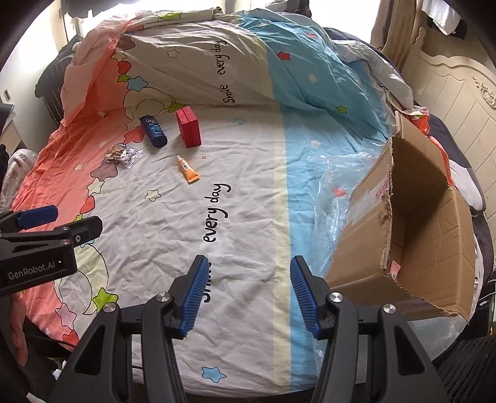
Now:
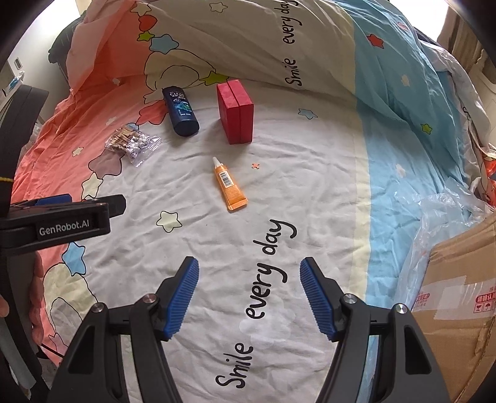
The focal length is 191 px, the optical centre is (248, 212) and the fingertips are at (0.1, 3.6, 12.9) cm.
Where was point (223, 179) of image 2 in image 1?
[184, 166]
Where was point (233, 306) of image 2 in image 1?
[195, 236]
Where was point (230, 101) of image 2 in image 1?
[184, 120]
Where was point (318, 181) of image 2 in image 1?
[245, 159]
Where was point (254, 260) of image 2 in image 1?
[205, 207]
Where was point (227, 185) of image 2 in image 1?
[186, 169]
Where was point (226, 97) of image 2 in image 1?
[181, 118]
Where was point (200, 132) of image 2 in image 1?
[168, 143]
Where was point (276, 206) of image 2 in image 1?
[217, 176]
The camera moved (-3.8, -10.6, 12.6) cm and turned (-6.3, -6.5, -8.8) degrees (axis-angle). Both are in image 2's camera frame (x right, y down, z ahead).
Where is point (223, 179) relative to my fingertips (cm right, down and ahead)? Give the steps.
Same point in image 1: (184, 166)
Lens distortion: too large to triangulate
Depth ≈ 22.6 cm
Right of the camera = (x - centre x) × depth / focal length = (223 - 248) × 22.6 / 191 = -3.0 cm
Down from the camera = (y - centre y) × depth / focal length = (179 - 212) × 22.6 / 191 = -3.9 cm
From the fingertips = (right, down, depth) - fingertips = (-3.0, -3.9, 22.6) - (0.1, 3.6, 12.9) = (-3.1, -7.5, 9.7) cm
Between the fingers? no
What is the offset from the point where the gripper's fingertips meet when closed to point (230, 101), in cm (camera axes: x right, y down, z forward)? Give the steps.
Same point in image 1: (184, 120)
Lens distortion: too large to triangulate
Depth ≈ 20.7 cm
Right of the camera ≈ -2.2 cm
Down from the camera ≈ -13.7 cm
From the fingertips = (right, down, depth) - fingertips = (-2.2, -13.7, 20.7) - (0.1, 3.6, 12.9) = (-2.3, -17.3, 7.8) cm
Between the fingers? no
